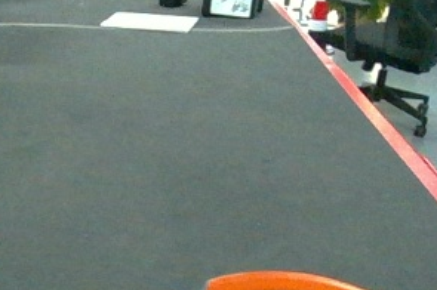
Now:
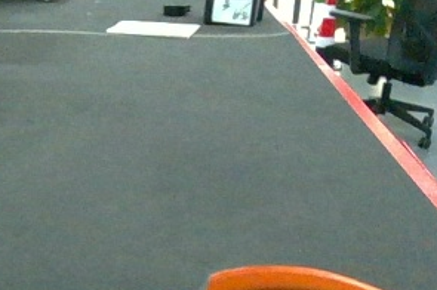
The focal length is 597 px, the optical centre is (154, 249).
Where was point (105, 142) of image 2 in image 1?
[108, 158]
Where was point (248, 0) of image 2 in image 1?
out of view
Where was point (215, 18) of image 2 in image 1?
[214, 10]
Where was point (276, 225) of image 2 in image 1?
[298, 259]
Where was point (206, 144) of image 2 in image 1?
[215, 159]
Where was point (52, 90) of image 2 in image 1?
[47, 95]
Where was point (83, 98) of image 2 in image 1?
[81, 104]
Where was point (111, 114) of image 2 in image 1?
[112, 124]
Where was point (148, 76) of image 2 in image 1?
[148, 77]
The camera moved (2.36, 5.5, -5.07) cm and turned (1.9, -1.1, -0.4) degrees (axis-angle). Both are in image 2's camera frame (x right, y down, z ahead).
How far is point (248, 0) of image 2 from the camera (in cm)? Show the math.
Same point in image 1: out of view, so can't triangulate
Depth by eye ≈ 152.6 cm
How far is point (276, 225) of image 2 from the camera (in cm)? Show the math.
Same point in image 1: (298, 259)
Lens distortion: small
Corrected for the turn = (298, 259) rotated by (-1.9, 1.1, 0.4) degrees = (310, 280)
Parallax in y = 280 − 225 = 55 px
Pixels from centre = 280 − 249 = 31 px
Depth = (focal length × move down − pixels from centre × move ahead) ÷ parallax = (597 × 5.5 − 31 × (-5.07)) ÷ 55 = (3283.5 − (-157.17)) ÷ 55 = 3440.67 ÷ 55 = 62.6 cm
